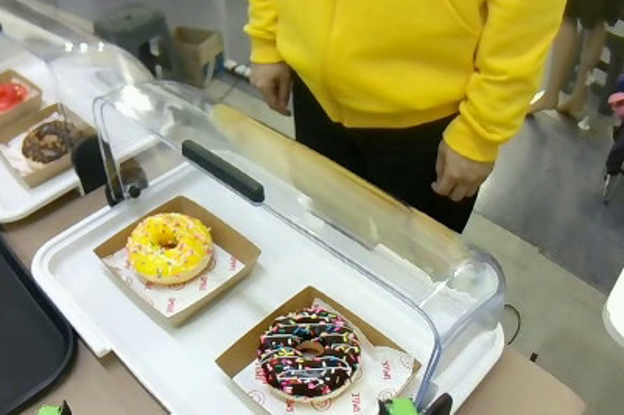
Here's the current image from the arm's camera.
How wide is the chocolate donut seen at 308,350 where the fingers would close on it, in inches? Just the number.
3.5
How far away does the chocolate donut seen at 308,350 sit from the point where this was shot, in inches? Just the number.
19.4
